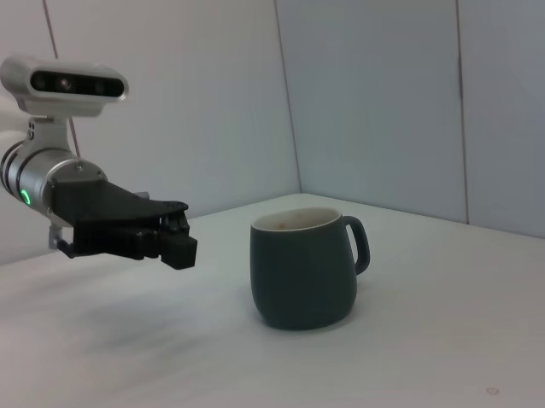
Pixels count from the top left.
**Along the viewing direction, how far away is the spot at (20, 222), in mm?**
774

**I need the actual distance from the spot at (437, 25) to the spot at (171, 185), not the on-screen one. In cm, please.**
48.2

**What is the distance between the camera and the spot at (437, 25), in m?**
0.629

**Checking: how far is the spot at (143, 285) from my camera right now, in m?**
0.587

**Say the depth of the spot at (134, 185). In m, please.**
0.846

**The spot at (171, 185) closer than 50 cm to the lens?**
No

